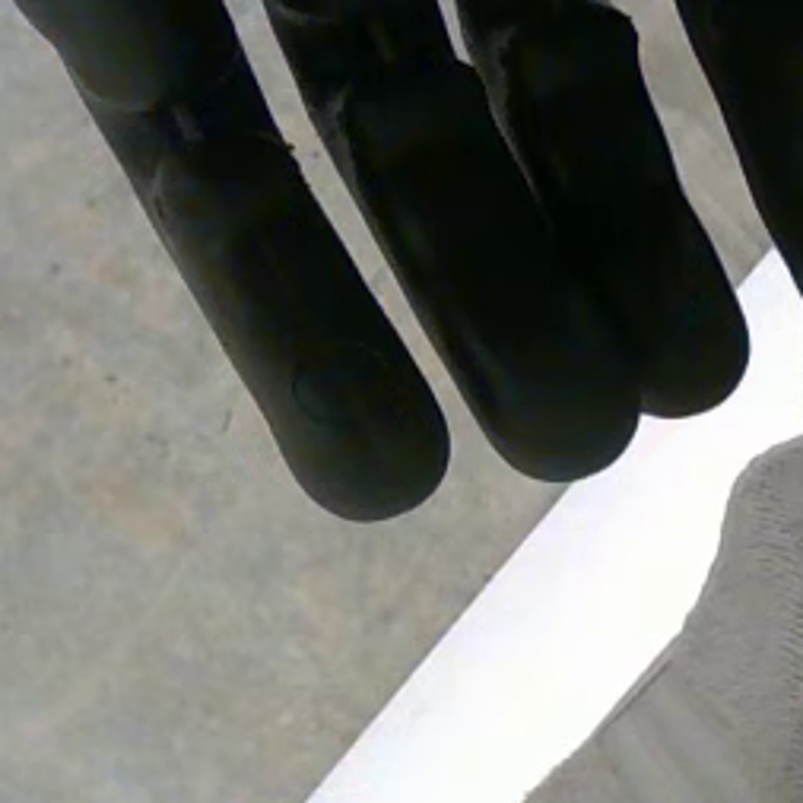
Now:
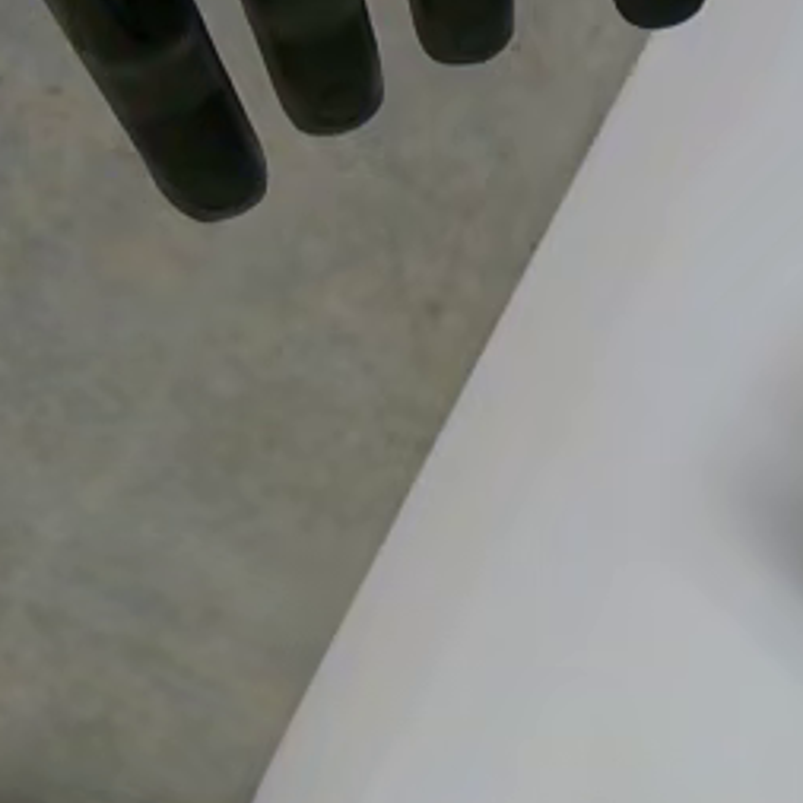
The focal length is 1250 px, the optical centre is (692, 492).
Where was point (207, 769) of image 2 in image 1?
out of view
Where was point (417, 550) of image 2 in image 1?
out of view
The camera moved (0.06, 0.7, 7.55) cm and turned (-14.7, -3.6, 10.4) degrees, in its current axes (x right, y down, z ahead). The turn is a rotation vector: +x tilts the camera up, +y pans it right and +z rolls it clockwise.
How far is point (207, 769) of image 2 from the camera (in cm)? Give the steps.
Same point in image 1: out of view, so can't triangulate
Depth by eye ≈ 59.6 cm
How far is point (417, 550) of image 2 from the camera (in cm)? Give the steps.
Same point in image 1: out of view, so can't triangulate
Depth by eye ≈ 52.7 cm
